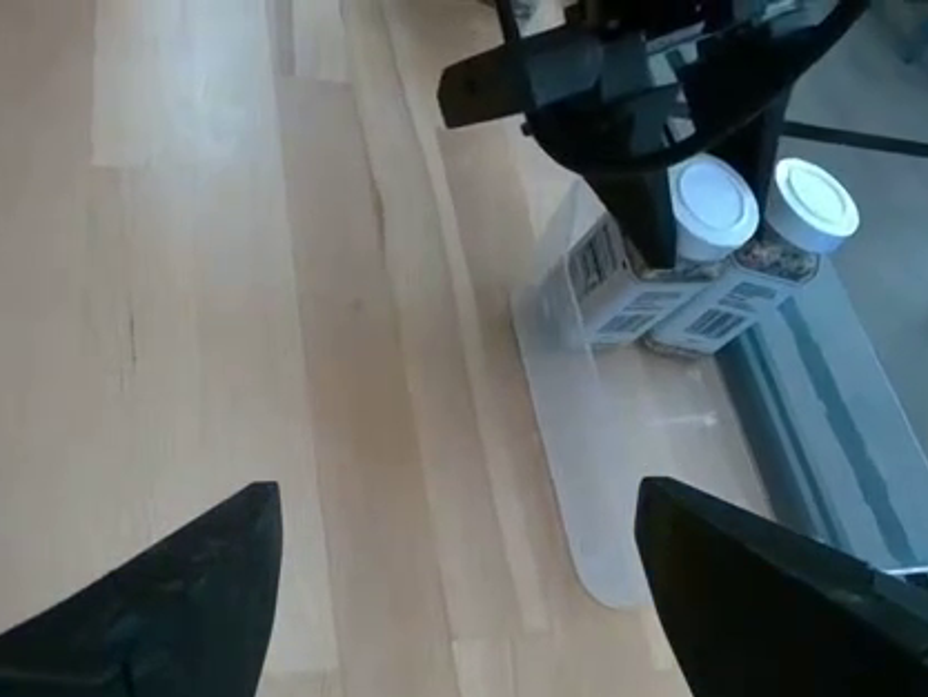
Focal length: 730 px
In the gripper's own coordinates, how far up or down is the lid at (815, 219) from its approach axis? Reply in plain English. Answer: Go 2.2 centimetres up.
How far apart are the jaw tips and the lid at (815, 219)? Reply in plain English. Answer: 28.1 centimetres.
